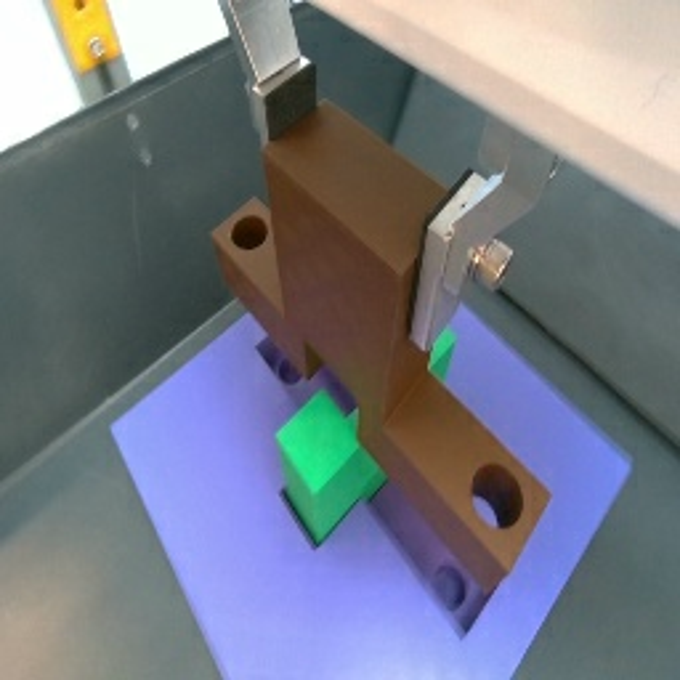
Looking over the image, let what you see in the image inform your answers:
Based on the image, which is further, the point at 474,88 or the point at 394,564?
the point at 394,564

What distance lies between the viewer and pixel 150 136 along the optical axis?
0.291 m

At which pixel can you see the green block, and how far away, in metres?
(325, 452), 0.195 metres

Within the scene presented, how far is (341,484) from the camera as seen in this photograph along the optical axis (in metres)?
0.204

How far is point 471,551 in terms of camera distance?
15.6 centimetres

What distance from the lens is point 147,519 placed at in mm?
288

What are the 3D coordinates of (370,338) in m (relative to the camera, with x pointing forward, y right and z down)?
(0.136, 0.012, 0.000)

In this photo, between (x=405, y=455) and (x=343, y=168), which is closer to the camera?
(x=343, y=168)

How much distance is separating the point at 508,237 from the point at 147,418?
12.37 inches

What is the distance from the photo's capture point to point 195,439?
0.256 meters

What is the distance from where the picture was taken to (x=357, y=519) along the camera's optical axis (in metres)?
0.234

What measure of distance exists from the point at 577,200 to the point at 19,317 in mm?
420

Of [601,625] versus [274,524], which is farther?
[601,625]

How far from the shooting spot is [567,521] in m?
0.232

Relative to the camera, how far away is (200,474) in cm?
24.6

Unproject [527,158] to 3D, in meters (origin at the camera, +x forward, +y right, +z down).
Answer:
(0.091, 0.043, -0.030)

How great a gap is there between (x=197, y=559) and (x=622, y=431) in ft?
1.029

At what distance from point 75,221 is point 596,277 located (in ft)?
1.278
